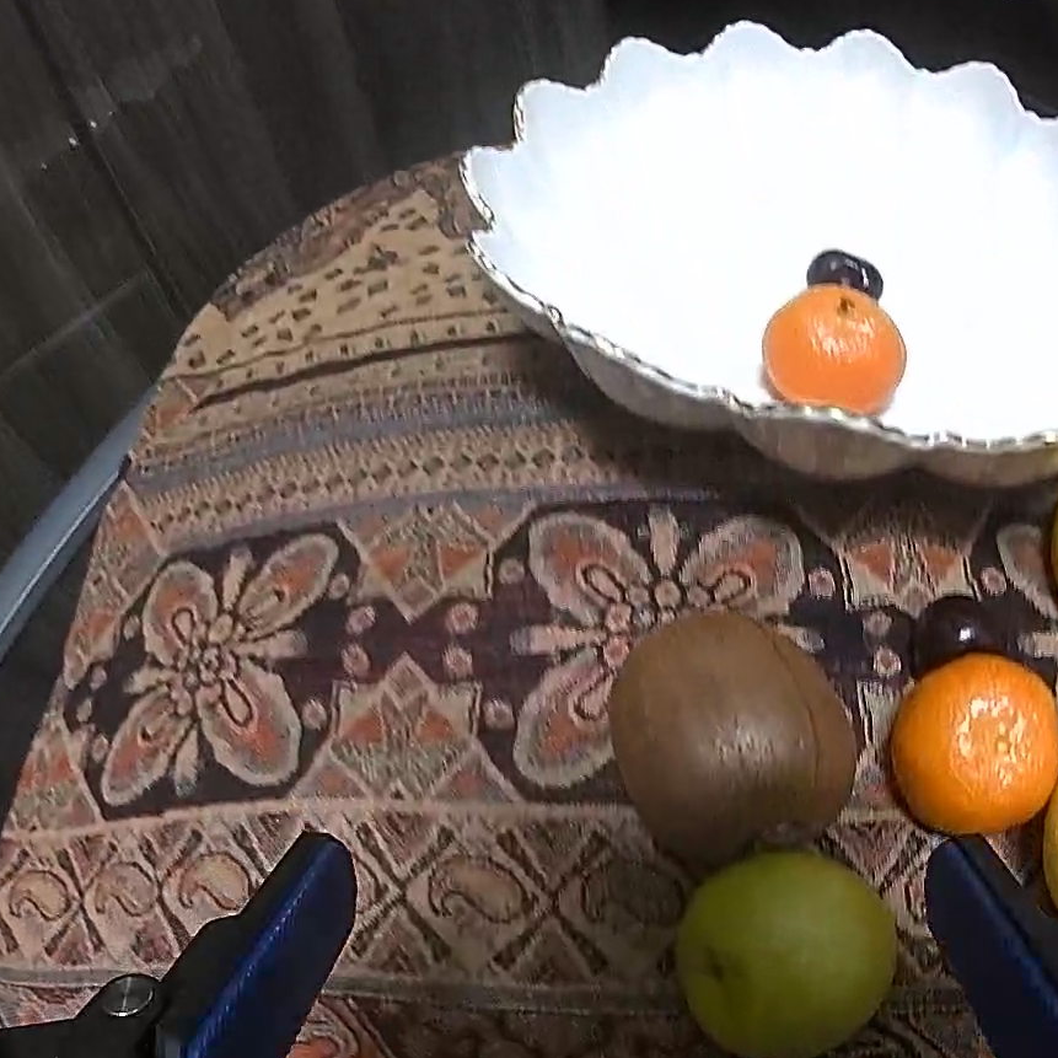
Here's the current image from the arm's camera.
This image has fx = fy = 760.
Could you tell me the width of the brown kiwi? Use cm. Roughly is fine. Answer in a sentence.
Width-wise, the brown kiwi comes in at 5 cm.
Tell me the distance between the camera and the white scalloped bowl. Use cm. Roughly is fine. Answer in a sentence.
Along the camera's viewing axis, the white scalloped bowl is 29 cm out.
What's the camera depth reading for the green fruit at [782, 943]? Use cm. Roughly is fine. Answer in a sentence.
Relative to the camera, the green fruit at [782, 943] sits at a depth of 14 cm.
